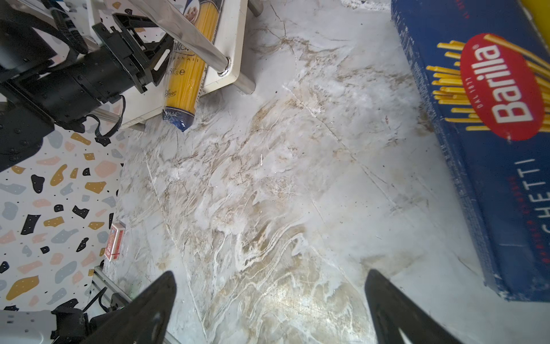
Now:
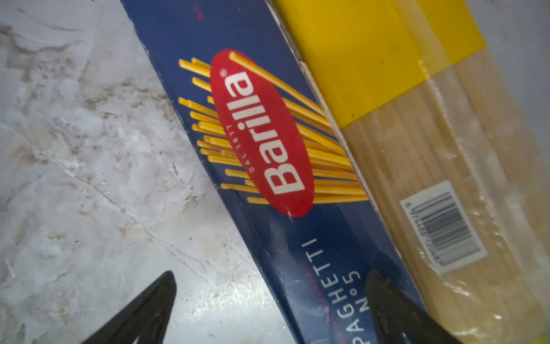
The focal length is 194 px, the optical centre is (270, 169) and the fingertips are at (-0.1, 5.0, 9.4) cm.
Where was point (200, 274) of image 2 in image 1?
[383, 191]
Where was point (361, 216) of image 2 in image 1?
out of view
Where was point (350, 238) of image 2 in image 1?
out of view
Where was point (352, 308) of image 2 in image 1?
out of view
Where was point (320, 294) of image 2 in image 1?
[525, 207]
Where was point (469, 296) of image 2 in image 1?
out of view
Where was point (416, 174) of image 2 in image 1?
out of view
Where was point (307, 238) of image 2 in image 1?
[523, 158]
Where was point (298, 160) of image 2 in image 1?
[531, 99]
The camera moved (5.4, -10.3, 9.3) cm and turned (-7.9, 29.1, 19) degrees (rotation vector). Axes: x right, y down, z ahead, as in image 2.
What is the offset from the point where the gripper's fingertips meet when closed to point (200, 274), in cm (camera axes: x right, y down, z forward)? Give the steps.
Match in image 1: (383, 191)
Lens distortion: small
Without the rotation = (383, 191) rotated by (7.9, -29.1, -19) degrees = (272, 145)
Shift in y = 145 - 274 = -129 px
Pixels from centre = 145 - 169 = -24 px
Depth = (focal length · move down - pixels from centre · move ahead) / shift = (194 · (-10.3) - (-24) · 9.3) / (-129) = (-1998.2 - (-223.2)) / (-129) = -1775 / (-129) = 13.8 cm
Right of the camera ≈ -5.0 cm
Down from the camera ≈ 7.0 cm
From the fingertips = (right, down, depth) - fingertips = (-5.0, 7.0, 13.8) - (-0.1, 5.0, 9.4) = (-4.9, 2.0, 4.4) cm
Is that point where the fingertips would close? no
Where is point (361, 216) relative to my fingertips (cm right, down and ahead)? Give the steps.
Match in image 1: out of view, so can't triangulate
Estimated depth ≈ 9.2 cm
Right of the camera = (x - centre x) · depth / focal length = (361 - 270) · 9.2 / 194 = 4.3 cm
Down from the camera = (y - centre y) · depth / focal length = (216 - 169) · 9.2 / 194 = 2.2 cm
From the fingertips = (right, down, depth) - fingertips = (4.3, 2.2, 9.2) - (-0.1, 5.0, 9.4) = (4.4, -2.8, -0.2) cm
Is that point where the fingertips would close? no
